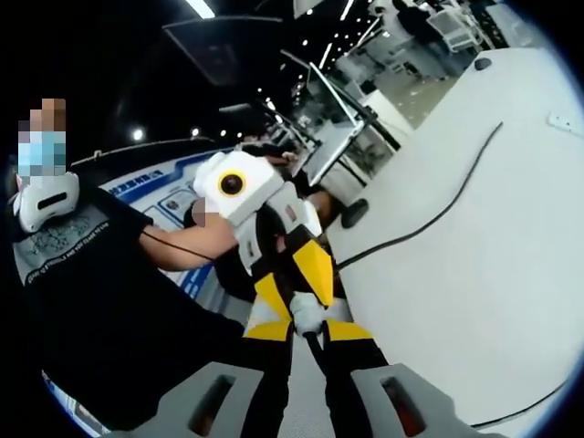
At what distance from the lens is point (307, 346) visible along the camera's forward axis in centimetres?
29.9

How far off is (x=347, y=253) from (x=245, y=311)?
1389 mm

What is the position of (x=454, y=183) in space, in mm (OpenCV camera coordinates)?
(302, -85, 283)

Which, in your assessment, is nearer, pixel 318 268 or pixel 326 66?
pixel 318 268

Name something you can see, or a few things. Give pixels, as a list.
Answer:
- cable (317, 349)

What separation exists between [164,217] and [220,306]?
93.3 centimetres

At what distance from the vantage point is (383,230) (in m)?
0.407

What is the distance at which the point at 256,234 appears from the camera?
178mm

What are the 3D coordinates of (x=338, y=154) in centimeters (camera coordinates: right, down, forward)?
(11.3, -21.9, 54.9)

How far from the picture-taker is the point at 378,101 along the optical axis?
1478mm

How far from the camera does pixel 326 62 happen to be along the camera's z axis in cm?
372.8

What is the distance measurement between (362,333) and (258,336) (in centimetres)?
5.1

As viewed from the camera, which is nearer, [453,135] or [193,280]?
[453,135]

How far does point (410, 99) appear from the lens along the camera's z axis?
2458 millimetres

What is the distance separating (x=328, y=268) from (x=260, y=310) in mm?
242

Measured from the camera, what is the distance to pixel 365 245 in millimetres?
435

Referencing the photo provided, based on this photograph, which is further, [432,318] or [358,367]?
[432,318]

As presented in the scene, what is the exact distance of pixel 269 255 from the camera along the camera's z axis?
167mm
